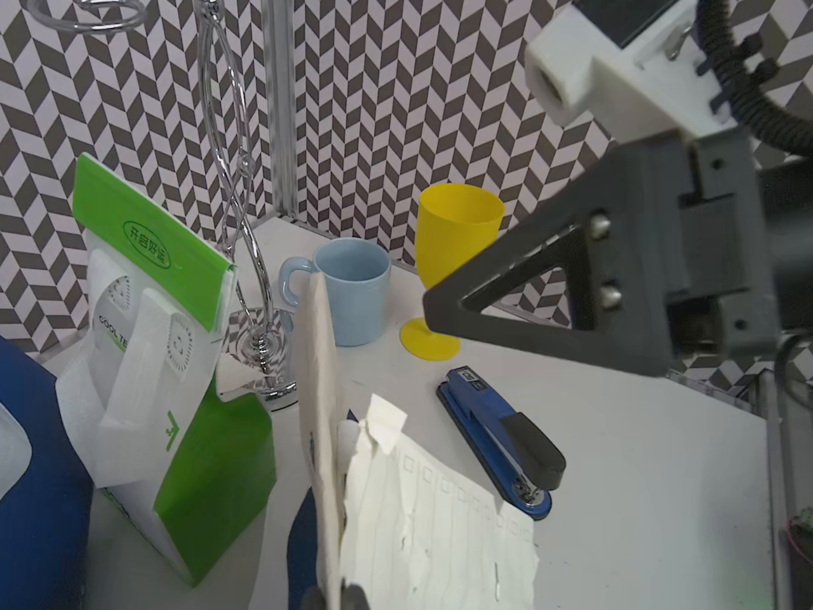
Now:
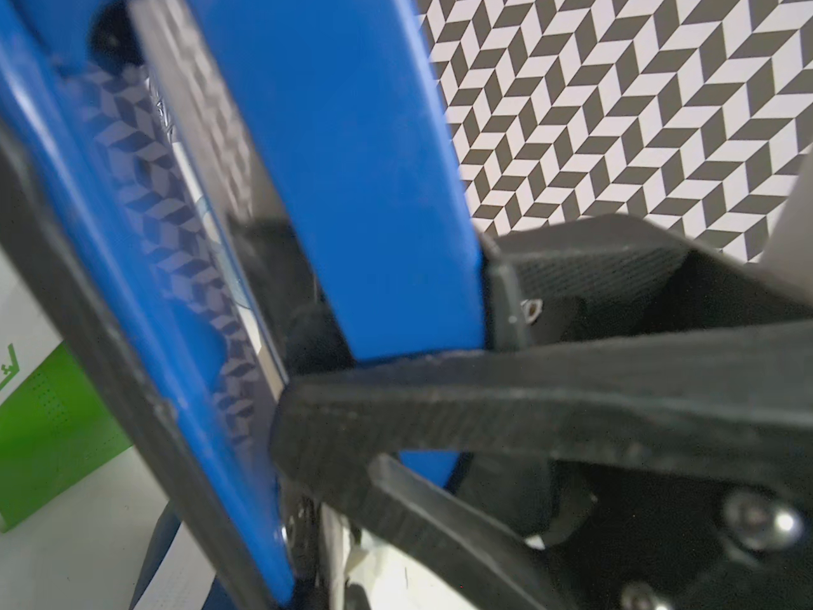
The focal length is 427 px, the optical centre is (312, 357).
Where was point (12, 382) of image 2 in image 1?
[175, 441]
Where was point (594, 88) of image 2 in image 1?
out of view
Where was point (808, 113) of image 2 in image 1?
out of view
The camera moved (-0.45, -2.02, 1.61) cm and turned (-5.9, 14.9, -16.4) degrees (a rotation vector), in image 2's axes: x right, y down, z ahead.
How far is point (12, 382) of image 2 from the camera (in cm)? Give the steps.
In image 1: (175, 441)
Lens distortion: small
Without the rotation = (175, 441) rotated by (5.9, -14.9, 16.4) degrees = (27, 340)
Parallax in y = 340 - 382 = -42 px
Pixels from centre = 340 - 357 = -17 px
Depth = (focal length × move down - pixels from centre × move ahead) / parallax = (427 × (-2.02) - (-17) × 1.61) / (-42) = (-862.54 - (-27.37)) / (-42) = -835.17 / (-42) = 19.9 cm
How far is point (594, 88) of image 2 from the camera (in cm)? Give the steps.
In image 1: out of view, so can't triangulate
Depth ≈ 43.1 cm
